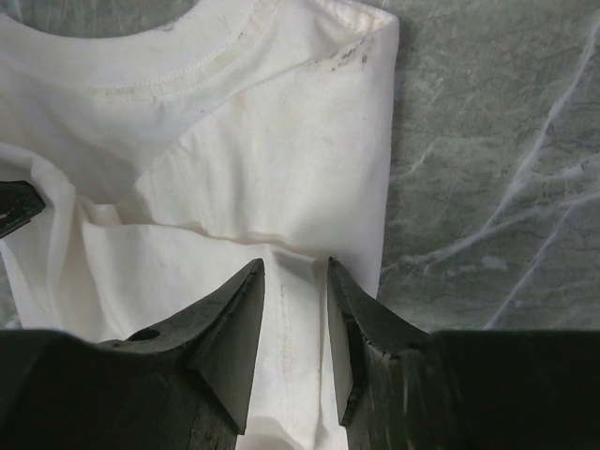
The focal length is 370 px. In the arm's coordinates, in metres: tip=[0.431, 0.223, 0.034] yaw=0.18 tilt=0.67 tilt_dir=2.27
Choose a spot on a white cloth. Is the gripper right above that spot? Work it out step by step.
White cloth: at (213, 141)
Where the gripper would land: (300, 263)
Gap right in the image ≈ -0.035 m
Gap up in the image ≈ 0.050 m
Image right, in the arm's axes = (cos(yaw), sin(yaw)) = (cos(0.18), sin(0.18)) = (0.984, 0.179)
Image up, in the arm's axes = (-sin(yaw), cos(yaw)) = (-0.179, 0.984)
Move = gap right * image right + gap up * image up = -0.035 * (0.984, 0.179) + 0.050 * (-0.179, 0.984) = (-0.043, 0.043) m
Target = tip + move = (0.431, 0.223) + (-0.043, 0.043) = (0.388, 0.266) m
Length of the move = sqrt((-0.043)^2 + 0.043^2) = 0.061 m
Lined up (within 0.02 m)? 0.061 >= 0.02, so no
